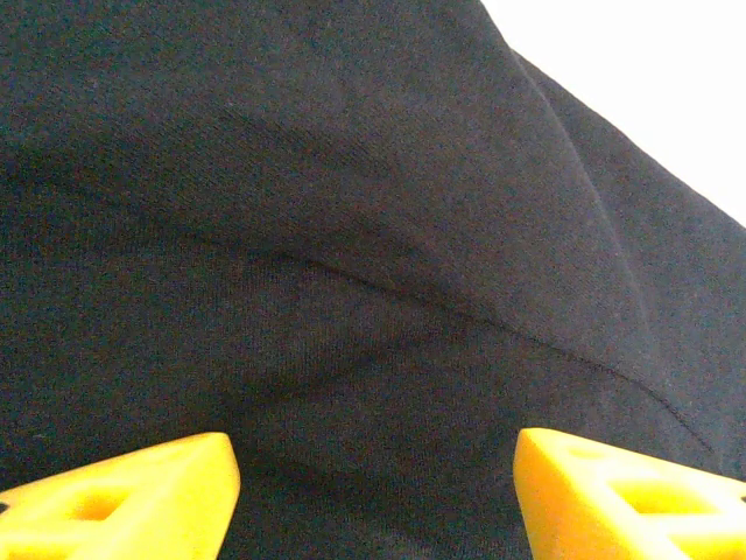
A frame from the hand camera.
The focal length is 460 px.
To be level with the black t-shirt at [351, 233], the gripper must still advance 19 millimetres.
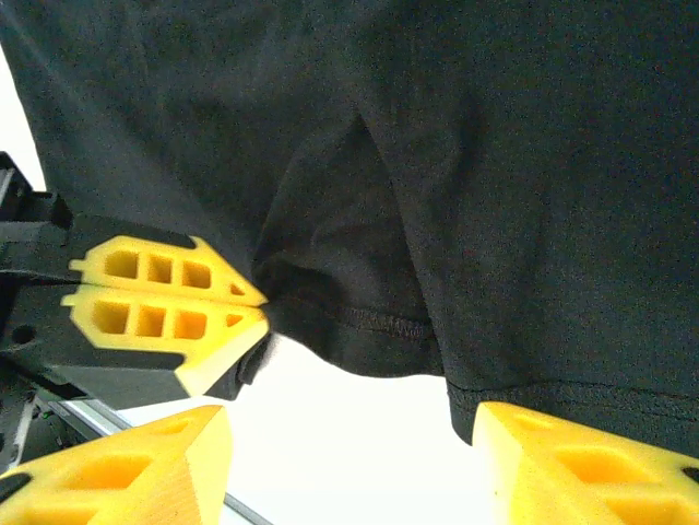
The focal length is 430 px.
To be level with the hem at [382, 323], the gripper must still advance 67 millimetres.
